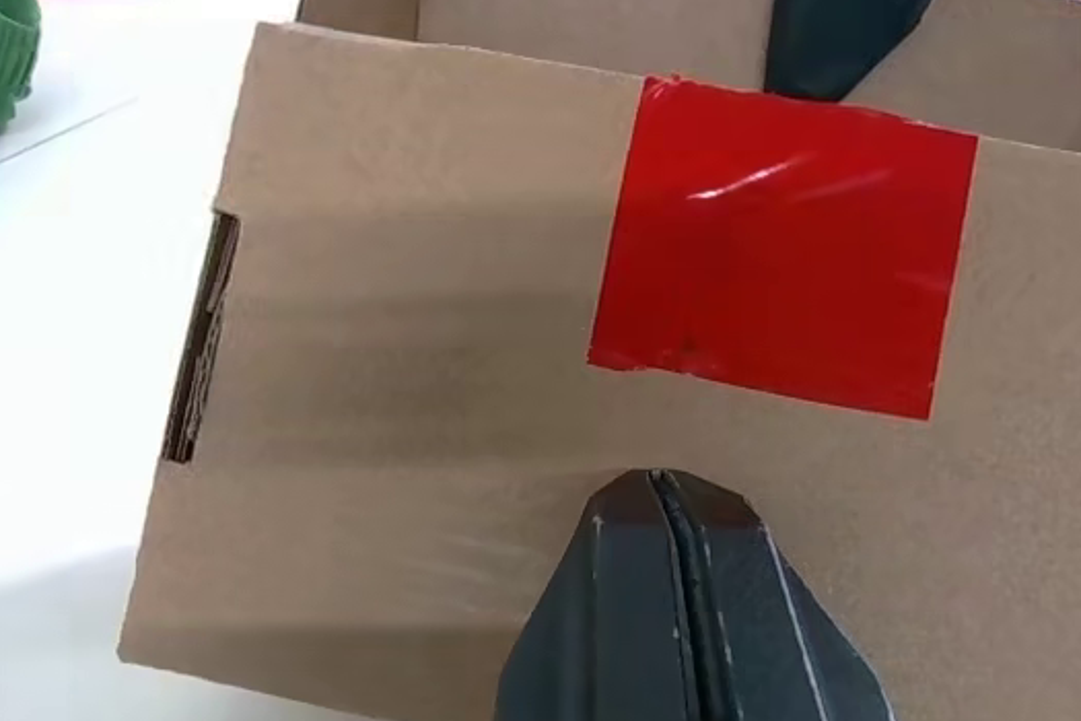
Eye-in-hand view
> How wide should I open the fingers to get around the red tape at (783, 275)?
0.042 m
